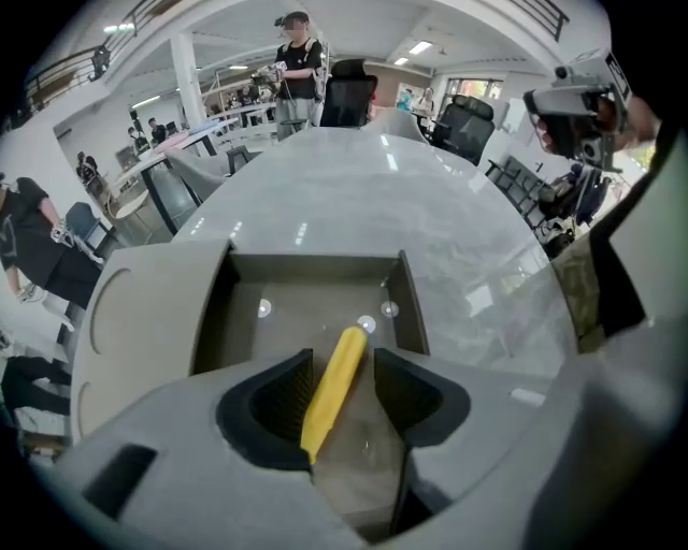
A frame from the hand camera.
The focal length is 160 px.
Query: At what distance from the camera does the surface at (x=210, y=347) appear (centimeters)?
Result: 9.8 cm
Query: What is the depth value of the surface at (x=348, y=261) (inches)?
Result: 4.5 in
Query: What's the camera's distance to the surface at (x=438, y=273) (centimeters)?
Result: 16.0 cm
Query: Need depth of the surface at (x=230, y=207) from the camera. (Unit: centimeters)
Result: 19.8 cm
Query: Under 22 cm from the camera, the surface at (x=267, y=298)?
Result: yep
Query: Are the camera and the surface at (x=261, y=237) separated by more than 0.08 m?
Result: yep
